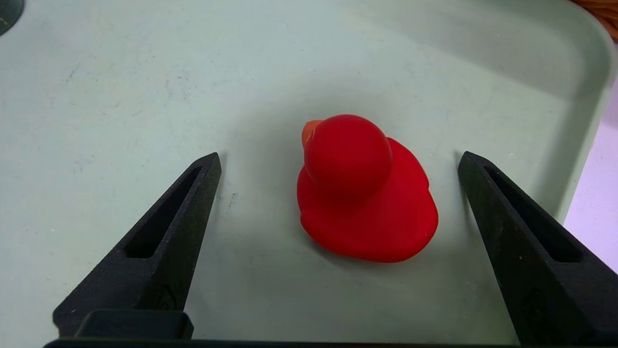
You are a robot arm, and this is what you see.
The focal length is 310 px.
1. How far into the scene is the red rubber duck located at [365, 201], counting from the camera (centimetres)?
~9.9 centimetres
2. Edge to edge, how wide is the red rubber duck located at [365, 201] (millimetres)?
~45 millimetres
